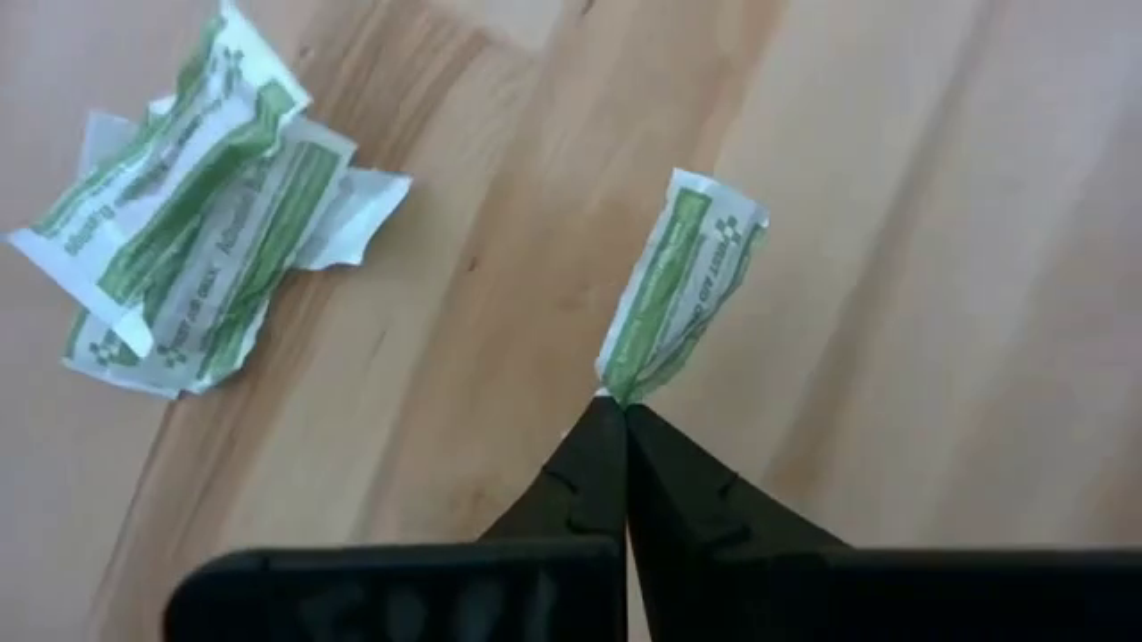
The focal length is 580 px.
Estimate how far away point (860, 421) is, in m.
0.142
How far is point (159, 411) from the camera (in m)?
0.117
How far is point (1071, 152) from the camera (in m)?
0.139
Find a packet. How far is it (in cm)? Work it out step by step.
Pixel: (620, 382)
Edge pixels: (631, 277), (717, 312)
Size in the image = sqrt((717 - 631)^2 + (312 - 277)^2) = 93 px
True size: about 1.7 cm
Depth = focal length * true size / size in the image = 580 * 1.7 / 93 = 10.6 cm
